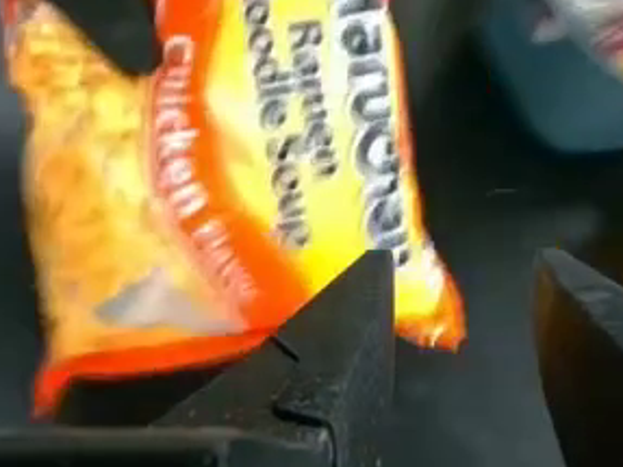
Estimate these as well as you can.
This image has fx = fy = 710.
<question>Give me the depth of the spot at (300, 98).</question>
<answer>18.2 cm or so.</answer>
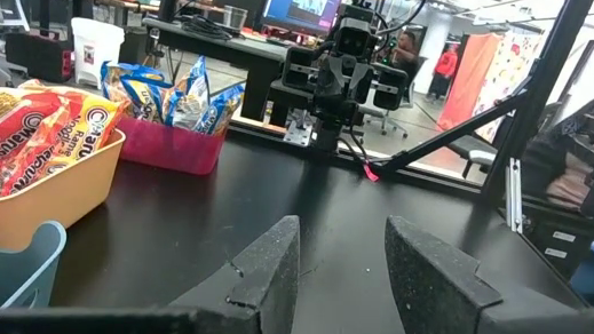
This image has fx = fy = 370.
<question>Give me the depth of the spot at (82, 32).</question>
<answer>353.3 cm or so.</answer>
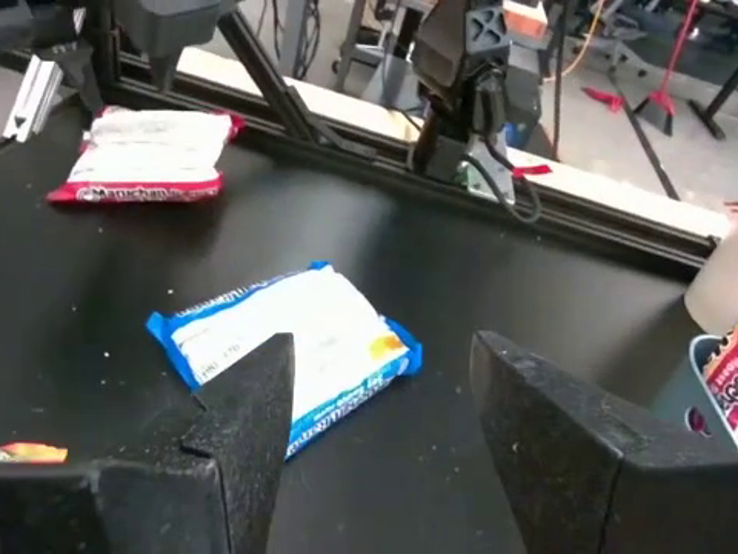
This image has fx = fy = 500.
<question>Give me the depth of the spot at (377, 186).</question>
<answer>50.7 cm or so.</answer>
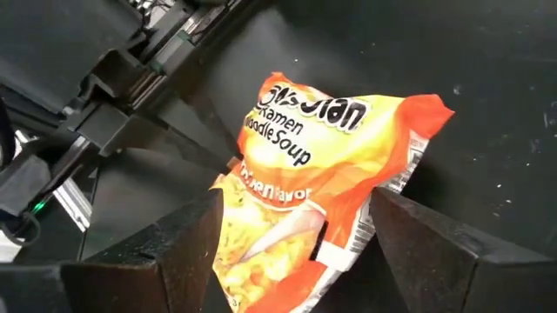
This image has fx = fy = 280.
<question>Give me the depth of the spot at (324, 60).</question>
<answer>20.8 cm or so.</answer>
